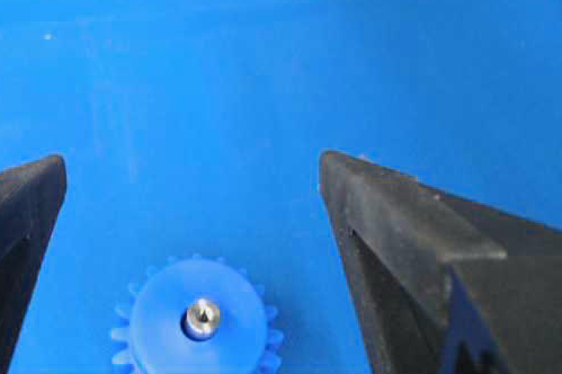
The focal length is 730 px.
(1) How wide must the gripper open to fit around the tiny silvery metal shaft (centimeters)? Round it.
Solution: 1 centimeter
